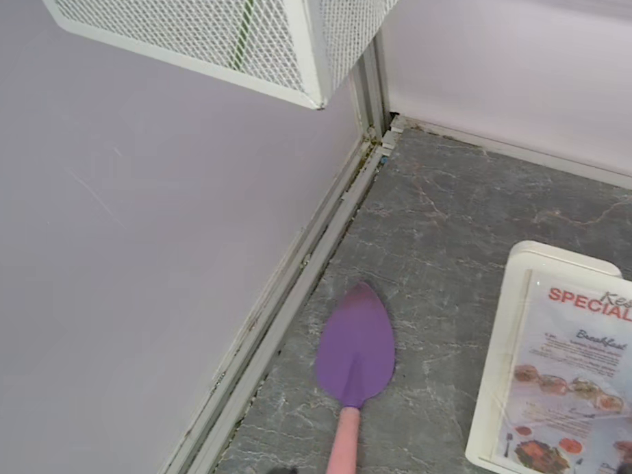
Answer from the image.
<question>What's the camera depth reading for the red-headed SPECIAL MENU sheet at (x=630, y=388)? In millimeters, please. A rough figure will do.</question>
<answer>238</answer>
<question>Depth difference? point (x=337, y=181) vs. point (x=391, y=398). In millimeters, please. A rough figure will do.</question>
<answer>160</answer>
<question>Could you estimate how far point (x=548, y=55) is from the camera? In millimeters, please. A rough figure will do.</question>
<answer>447</answer>
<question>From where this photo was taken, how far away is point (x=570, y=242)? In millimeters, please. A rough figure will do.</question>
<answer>448</answer>
